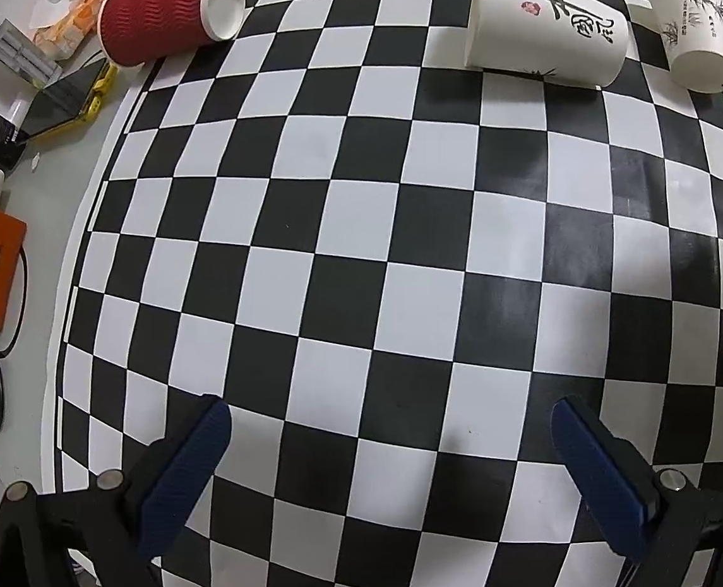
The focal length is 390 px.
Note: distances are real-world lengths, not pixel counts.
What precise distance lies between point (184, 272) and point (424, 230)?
14.2cm

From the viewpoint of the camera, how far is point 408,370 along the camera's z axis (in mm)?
179

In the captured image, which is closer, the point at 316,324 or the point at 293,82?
the point at 316,324

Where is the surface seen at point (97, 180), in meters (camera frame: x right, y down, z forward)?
(-0.219, -0.090, 0.256)

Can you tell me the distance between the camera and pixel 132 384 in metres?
0.211

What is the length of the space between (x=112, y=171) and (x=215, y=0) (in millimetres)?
156

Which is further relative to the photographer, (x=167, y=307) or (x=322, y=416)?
(x=167, y=307)

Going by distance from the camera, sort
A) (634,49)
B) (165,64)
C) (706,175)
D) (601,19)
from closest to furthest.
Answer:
(601,19)
(706,175)
(634,49)
(165,64)

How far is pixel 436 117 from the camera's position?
0.201 metres

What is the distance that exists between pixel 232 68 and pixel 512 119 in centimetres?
20.3

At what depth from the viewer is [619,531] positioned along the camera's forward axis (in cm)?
6.1

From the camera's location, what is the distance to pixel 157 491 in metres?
0.070

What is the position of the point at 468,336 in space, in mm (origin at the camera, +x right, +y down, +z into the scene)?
(50, 20, 177)

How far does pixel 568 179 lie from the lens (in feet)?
0.586

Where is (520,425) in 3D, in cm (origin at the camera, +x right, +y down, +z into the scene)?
(7.3, 6.3, 16.3)

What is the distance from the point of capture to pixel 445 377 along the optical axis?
0.175 m

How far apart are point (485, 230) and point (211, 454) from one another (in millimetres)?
155

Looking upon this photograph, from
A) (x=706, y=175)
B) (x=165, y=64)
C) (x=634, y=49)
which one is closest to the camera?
(x=706, y=175)

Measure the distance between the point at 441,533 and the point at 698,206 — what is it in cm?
23.0

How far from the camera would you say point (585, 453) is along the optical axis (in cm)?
8.5

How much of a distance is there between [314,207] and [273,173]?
0.037 m

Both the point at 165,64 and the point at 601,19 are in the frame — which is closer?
the point at 601,19

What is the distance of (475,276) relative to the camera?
0.593ft
